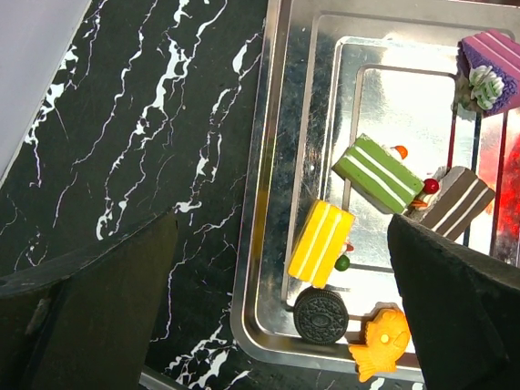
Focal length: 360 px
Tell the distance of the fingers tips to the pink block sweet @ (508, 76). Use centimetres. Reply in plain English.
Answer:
The pink block sweet @ (508, 76) is 22.4cm away.
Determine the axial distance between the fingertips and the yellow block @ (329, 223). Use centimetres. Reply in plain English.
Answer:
Still 6.9cm.
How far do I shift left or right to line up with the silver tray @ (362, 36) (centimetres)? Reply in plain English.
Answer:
It comes to 6.9cm to the right.
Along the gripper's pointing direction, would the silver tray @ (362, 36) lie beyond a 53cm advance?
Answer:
no
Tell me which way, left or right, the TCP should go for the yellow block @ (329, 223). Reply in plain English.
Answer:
The yellow block @ (329, 223)? right.
